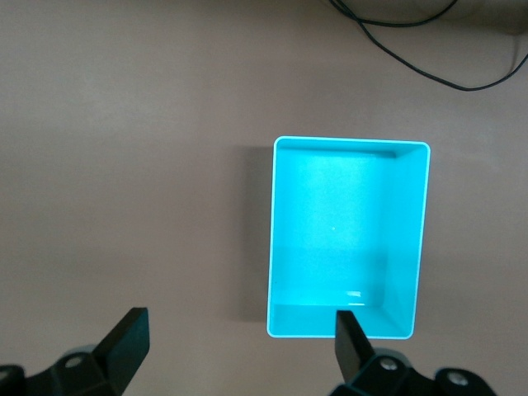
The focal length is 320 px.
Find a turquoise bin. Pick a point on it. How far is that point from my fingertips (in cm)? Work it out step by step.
Where the fingertips would meet: pixel (244, 315), depth ~ 16.4 cm
Turquoise bin: pixel (349, 195), depth ~ 59.3 cm
Forward = object depth - fingertip depth = 59.3 - 16.4 = 42.9 cm
Right of the fingertips ~ 16.6 cm
Down from the fingertips ~ -6.6 cm
Straight-line distance = sqrt(forward**2 + right**2 + down**2) = sqrt(42.9**2 + 16.6**2 + (-6.6)**2) = 46.5 cm
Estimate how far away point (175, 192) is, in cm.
58.4
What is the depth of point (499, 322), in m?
0.633
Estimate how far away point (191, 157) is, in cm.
57.8
